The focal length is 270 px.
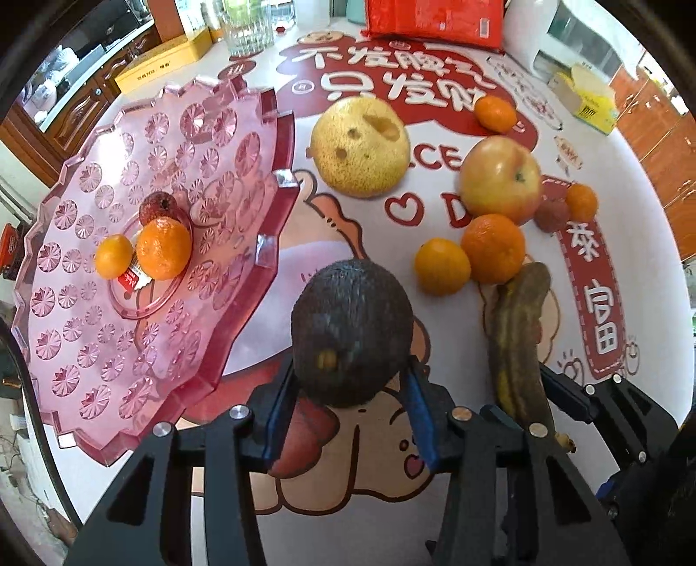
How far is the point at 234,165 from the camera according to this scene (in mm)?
151

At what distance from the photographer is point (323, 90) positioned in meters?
0.224

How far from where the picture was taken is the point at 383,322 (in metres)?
0.091

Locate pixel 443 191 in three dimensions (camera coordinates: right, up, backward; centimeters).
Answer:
(7.5, 8.1, -18.9)

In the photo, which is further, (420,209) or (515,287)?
(420,209)

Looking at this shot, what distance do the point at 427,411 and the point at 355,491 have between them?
10.0cm

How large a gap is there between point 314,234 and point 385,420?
0.416ft

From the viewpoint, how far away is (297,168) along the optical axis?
191 millimetres

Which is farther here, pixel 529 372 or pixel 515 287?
pixel 515 287

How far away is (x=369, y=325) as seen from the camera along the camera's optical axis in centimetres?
8.8

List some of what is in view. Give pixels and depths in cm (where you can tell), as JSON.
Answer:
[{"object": "pink tray", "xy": [78, 304]}, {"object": "avocado", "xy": [351, 331], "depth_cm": 8.7}]

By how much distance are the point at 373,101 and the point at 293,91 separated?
5.71 inches

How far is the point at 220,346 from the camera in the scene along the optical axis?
88mm

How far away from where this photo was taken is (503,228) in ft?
0.452

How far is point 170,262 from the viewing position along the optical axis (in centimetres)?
13.9

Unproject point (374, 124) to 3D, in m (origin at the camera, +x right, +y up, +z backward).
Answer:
(0.017, 0.106, -0.142)

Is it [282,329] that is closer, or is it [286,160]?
[286,160]

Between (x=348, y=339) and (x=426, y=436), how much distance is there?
0.132ft
